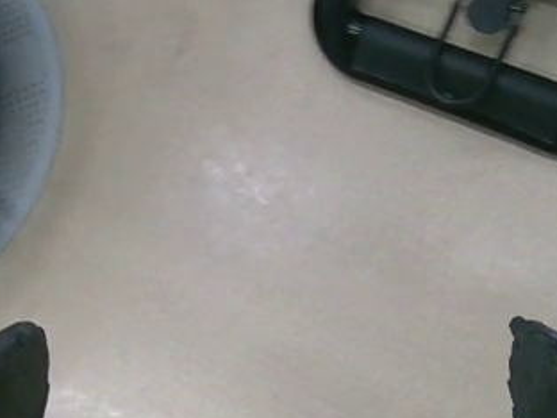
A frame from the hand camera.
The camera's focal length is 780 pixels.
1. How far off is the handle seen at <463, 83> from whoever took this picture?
301 millimeters
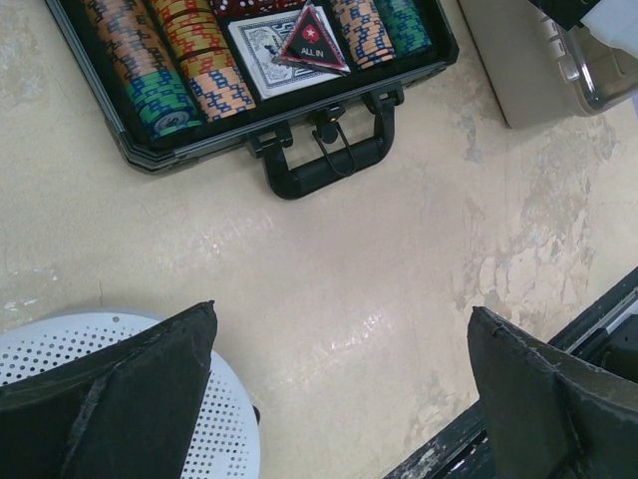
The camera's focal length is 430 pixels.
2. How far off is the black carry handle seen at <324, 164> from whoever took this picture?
380 millimeters
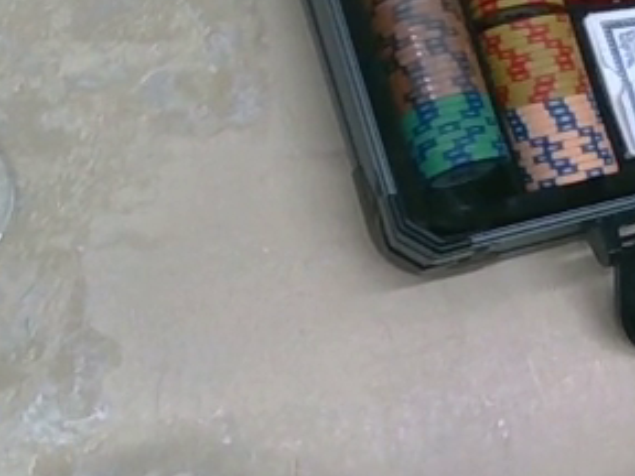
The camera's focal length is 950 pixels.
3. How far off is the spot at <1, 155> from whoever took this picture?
397 millimeters
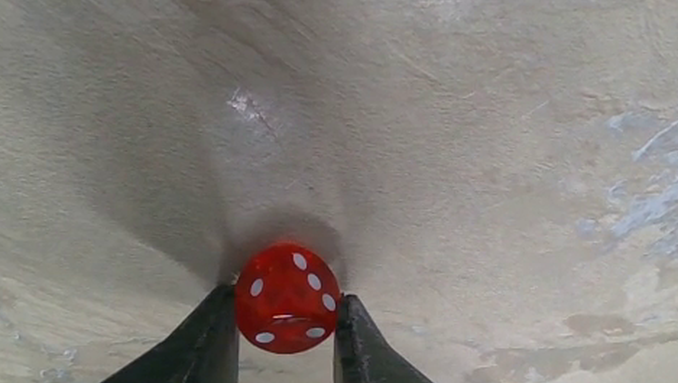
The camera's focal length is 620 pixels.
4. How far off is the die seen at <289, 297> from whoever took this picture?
129 millimeters
